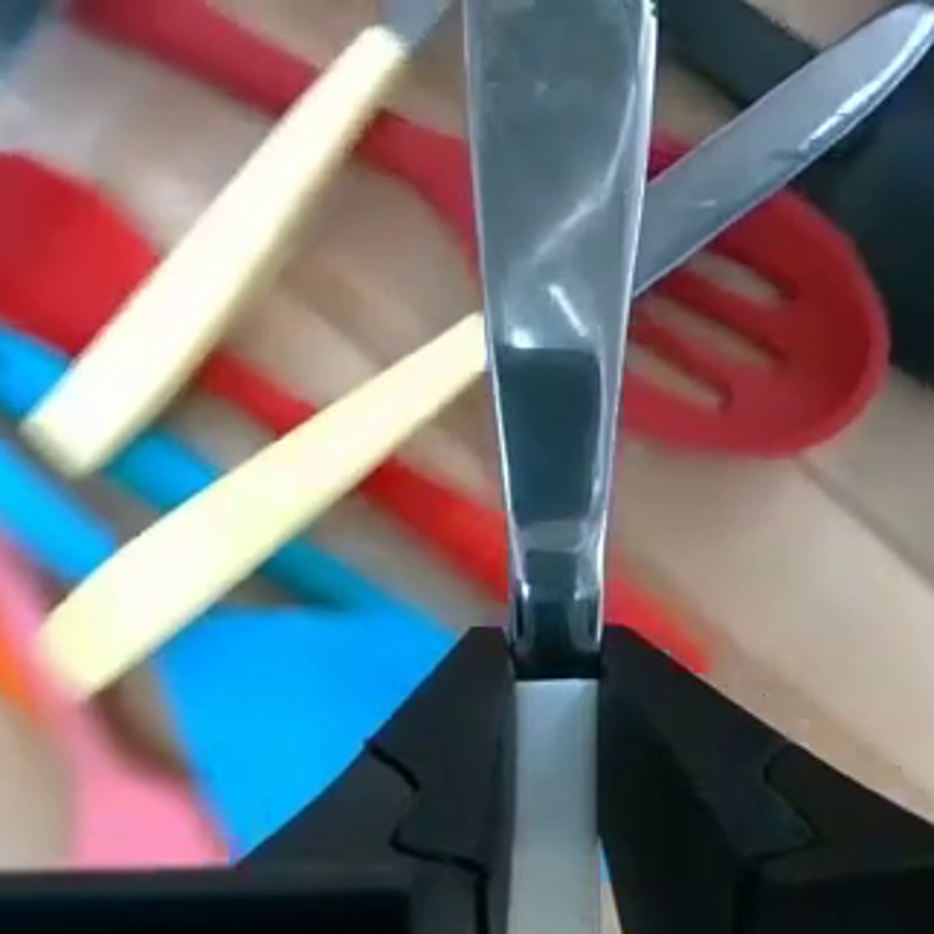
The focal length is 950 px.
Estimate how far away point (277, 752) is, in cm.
19.3
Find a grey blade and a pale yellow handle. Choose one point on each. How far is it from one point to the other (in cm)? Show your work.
Grey blade: pixel (764, 146), depth ≈ 17.9 cm
Pale yellow handle: pixel (158, 335), depth ≈ 19.1 cm
Offset across the image ≈ 12.4 cm
Depth offset = 19.1 - 17.9 = 1.2 cm
Straight-line distance = sqrt(offset across the image^2 + depth offset^2) = sqrt(12.4^2 + 1.2^2) = 12.5 cm
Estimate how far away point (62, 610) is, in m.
0.19
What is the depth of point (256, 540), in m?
0.18
